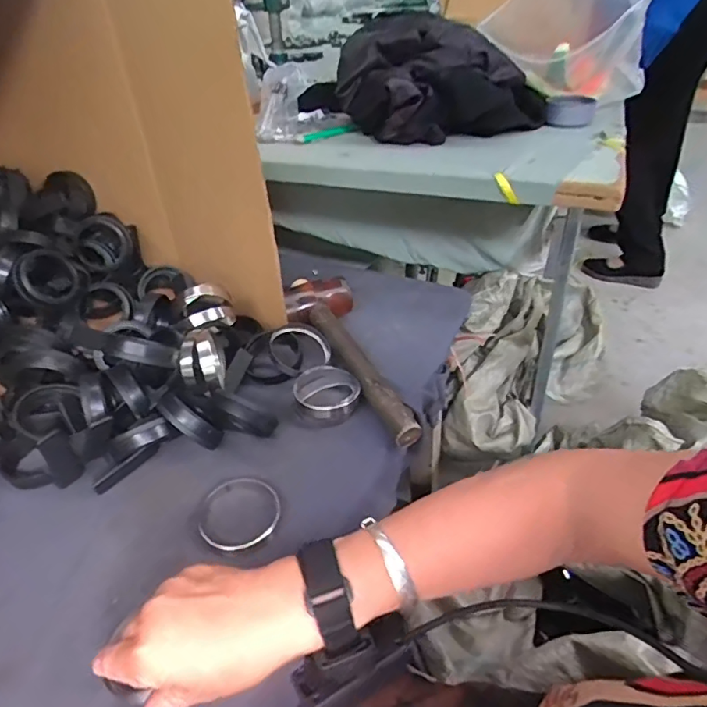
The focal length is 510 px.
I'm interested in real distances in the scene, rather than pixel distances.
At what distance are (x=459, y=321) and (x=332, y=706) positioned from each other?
0.530 metres

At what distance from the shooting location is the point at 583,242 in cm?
178.9

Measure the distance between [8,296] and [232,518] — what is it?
15.56 inches

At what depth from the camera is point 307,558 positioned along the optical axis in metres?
0.325

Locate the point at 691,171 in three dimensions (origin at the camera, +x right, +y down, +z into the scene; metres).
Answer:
(1.284, -0.693, 1.956)

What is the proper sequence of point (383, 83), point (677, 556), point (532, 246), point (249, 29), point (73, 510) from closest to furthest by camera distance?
point (677, 556), point (73, 510), point (383, 83), point (249, 29), point (532, 246)

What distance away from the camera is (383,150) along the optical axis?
658 mm

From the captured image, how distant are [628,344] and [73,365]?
1.367 meters

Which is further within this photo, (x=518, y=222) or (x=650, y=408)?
(x=650, y=408)

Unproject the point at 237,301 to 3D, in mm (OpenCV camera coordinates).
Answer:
(-152, -68, 676)

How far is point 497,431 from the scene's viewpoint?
0.885 meters

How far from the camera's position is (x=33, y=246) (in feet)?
2.060

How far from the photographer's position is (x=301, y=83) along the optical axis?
73.8cm

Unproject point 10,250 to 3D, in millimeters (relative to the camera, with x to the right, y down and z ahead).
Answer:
(-412, -123, 618)

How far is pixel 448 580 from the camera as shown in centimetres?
33.2

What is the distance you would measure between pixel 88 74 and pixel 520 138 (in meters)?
0.540

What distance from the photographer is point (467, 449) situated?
878 mm

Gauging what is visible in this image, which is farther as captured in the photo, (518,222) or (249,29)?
(249,29)

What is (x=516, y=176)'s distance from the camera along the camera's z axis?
61.6cm

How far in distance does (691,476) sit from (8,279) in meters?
0.687

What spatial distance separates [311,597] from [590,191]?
48.0 centimetres

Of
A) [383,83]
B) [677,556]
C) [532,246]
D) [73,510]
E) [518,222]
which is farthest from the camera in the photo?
[532,246]

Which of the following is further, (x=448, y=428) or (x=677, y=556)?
(x=448, y=428)
